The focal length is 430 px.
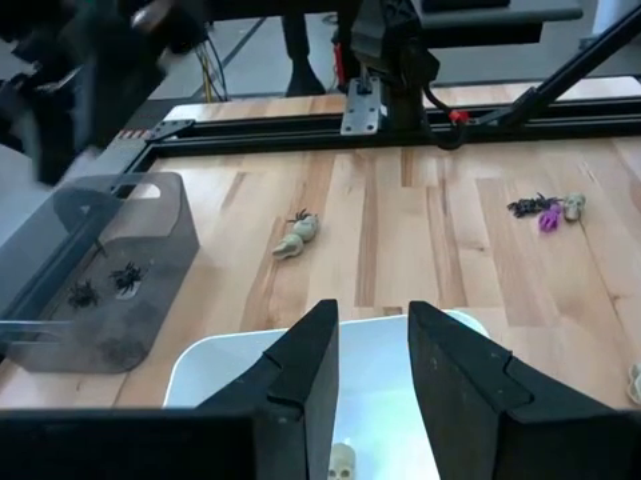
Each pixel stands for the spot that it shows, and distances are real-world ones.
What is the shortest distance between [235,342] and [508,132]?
0.449 m

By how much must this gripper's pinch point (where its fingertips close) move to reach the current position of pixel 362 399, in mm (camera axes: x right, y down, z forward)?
(17, 98, 208)

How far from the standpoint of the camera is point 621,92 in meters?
0.598

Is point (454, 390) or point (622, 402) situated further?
point (622, 402)

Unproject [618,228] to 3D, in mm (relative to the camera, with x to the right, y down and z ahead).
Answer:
(295, -11, 414)

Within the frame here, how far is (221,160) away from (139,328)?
313 mm

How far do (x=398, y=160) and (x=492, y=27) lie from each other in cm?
40.9

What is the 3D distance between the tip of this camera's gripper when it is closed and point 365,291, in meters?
0.295

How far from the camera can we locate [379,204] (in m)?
0.495

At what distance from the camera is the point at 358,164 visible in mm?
564

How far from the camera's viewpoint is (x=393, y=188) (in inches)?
20.23

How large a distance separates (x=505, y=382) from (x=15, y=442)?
0.198ft

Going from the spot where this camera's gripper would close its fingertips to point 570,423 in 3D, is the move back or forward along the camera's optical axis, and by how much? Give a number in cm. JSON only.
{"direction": "back", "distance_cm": 6.5}

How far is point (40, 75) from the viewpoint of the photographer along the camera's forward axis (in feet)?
0.949

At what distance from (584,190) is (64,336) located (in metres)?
0.519

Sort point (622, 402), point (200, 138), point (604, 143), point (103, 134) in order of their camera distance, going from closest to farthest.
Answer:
point (103, 134), point (622, 402), point (604, 143), point (200, 138)

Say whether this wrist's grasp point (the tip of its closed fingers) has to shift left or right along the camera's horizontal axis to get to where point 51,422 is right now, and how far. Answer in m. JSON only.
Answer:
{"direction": "left", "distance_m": 0.036}

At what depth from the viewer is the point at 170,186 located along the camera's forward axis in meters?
0.452

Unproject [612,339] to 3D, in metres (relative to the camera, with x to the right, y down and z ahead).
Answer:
(0.228, 0.078, 0.327)

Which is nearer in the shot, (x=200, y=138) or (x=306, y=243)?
(x=306, y=243)

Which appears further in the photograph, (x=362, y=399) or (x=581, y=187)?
(x=581, y=187)

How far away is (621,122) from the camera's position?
524 mm

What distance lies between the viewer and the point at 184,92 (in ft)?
10.122

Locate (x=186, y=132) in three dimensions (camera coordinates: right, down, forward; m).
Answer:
(-0.204, -0.164, 0.667)

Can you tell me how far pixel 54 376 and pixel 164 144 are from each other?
1.212 feet

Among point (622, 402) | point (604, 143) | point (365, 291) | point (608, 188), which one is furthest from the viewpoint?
point (604, 143)

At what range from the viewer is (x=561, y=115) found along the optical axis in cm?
56.3
